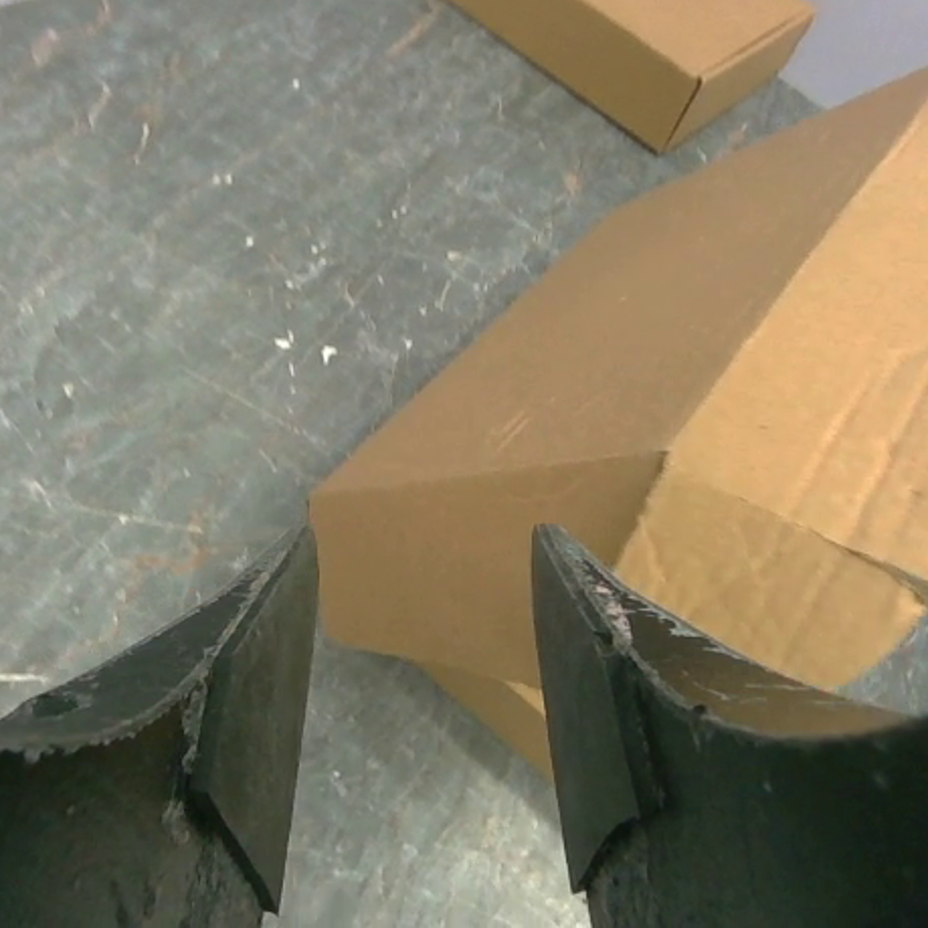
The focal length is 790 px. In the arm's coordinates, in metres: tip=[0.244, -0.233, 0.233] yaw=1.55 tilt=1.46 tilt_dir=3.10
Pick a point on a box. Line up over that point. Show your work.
Box: at (759, 391)
Spot straight below the gripper: (325, 767)
Error right in the image ≈ 0.084 m
Error up in the image ≈ 0.047 m
Image right, in the arm's axes = (cos(yaw), sin(yaw)) = (cos(1.55), sin(1.55)) = (0.021, 1.000)
Image up, in the arm's axes = (-sin(yaw), cos(yaw)) = (-1.000, 0.021)
Move = error right · image right + error up · image up = 0.084 · (0.021, 1.000) + 0.047 · (-1.000, 0.021) = (-0.045, 0.085) m
New position = tip + move = (0.244, -0.233) + (-0.045, 0.085) = (0.199, -0.148) m
Length of the move = √((-0.045)² + 0.085²) = 0.096 m
Lined up before the move (within 0.02 m)? 0.096 ≥ 0.02, so no
